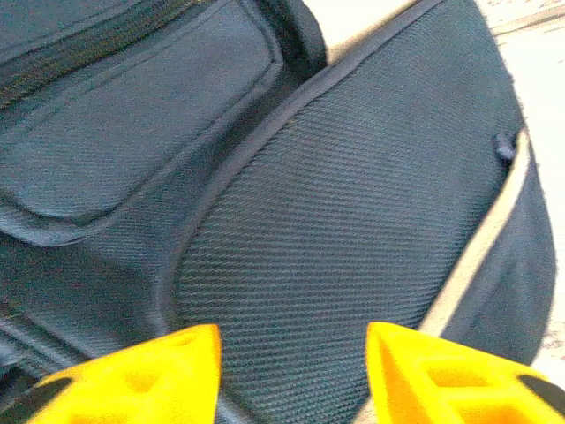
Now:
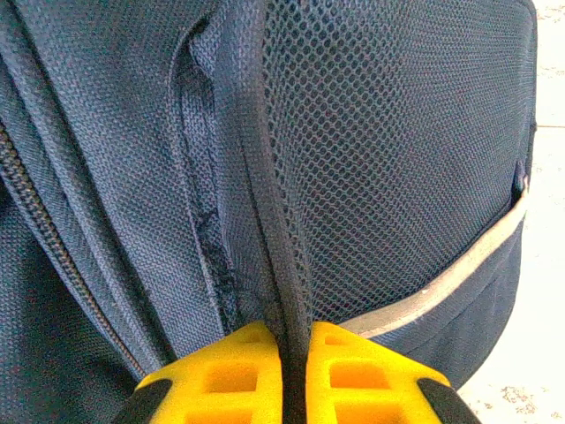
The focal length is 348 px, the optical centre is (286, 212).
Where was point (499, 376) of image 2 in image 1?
out of view
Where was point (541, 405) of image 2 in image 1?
out of view
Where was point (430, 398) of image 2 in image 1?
on the gripper
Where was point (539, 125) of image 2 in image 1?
[562, 11]
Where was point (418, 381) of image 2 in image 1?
on the gripper
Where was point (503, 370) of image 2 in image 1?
out of view
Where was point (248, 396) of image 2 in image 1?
on the gripper
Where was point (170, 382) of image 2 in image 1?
on the gripper
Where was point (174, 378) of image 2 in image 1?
on the gripper
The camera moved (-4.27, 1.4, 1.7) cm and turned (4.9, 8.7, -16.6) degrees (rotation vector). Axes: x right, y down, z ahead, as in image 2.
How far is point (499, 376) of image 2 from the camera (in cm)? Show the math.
Match in image 1: out of view, so can't triangulate
Depth by eye ≈ 54.8 cm
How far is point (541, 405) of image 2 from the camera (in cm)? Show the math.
Match in image 1: out of view, so can't triangulate
Depth by eye ≈ 51.1 cm
